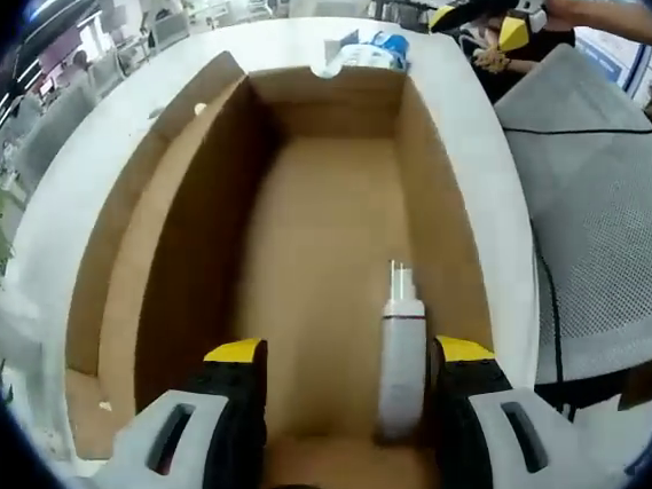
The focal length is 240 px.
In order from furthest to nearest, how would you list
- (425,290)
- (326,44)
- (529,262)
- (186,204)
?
1. (326,44)
2. (529,262)
3. (425,290)
4. (186,204)

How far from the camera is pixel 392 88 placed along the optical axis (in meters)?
0.188

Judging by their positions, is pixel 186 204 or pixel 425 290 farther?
pixel 425 290

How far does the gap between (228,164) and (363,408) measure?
205 mm

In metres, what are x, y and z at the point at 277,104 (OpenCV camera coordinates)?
(-0.050, -0.137, 0.209)

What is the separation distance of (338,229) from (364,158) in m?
0.086

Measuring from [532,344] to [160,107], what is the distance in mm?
649

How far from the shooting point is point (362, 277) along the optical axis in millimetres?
180

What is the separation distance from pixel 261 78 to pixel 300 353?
0.766 ft

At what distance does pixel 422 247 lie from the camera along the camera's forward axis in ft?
0.551

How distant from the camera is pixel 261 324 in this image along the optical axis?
6.54 inches

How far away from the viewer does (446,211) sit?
12.8 centimetres

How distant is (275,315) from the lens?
0.554ft

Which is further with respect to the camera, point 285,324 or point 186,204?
point 285,324

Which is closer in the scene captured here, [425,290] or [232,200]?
[425,290]

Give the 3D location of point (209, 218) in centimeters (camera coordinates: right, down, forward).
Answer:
(-8.0, -1.7, 15.2)

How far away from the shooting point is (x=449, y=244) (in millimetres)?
124

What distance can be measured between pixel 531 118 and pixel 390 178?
287mm

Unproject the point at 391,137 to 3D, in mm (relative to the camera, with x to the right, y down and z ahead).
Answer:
(70, -116, 240)

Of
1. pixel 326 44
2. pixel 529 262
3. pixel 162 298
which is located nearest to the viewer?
pixel 162 298

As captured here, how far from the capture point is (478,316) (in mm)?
92

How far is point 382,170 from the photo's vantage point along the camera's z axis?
0.737 ft

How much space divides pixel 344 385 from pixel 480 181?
243 mm
